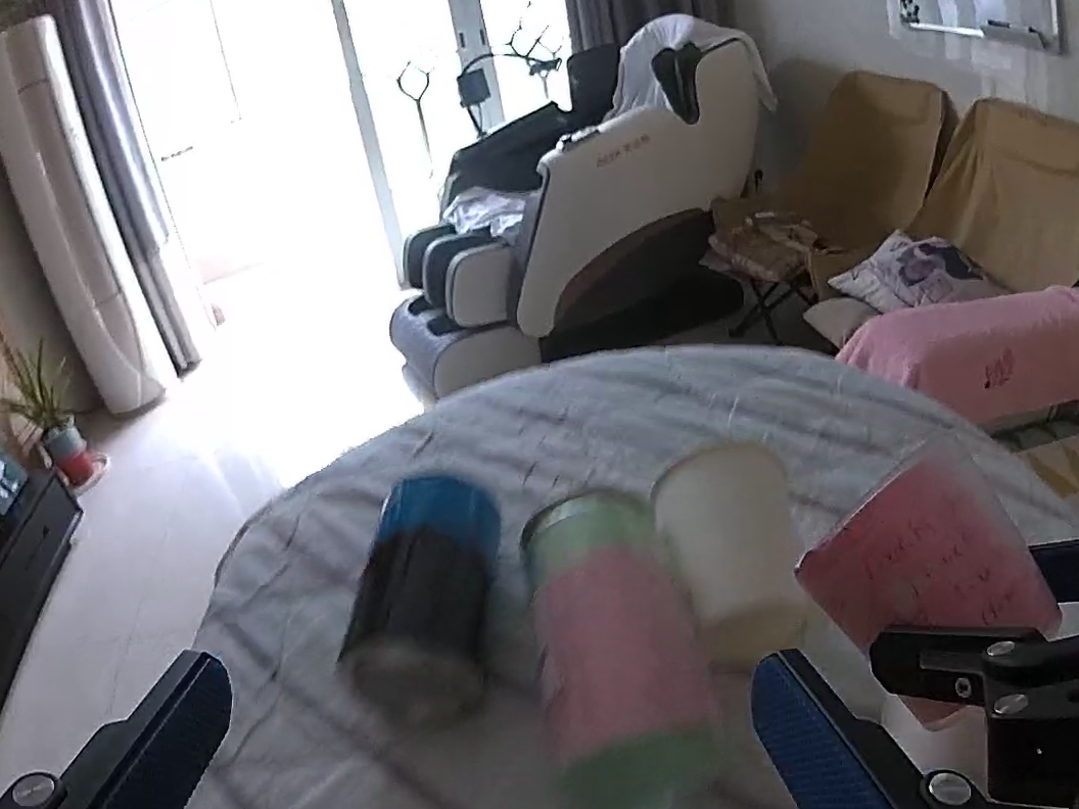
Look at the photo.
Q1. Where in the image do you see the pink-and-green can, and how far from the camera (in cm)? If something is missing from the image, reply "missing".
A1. column 613, row 659, 21.2 cm

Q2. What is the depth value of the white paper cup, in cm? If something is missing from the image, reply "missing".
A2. Approx. 25.3 cm.

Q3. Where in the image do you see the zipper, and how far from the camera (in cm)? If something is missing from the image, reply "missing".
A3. missing

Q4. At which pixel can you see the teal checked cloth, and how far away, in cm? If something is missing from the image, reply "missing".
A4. missing

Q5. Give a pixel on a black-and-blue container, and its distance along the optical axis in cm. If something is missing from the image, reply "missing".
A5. column 423, row 599, 25.7 cm

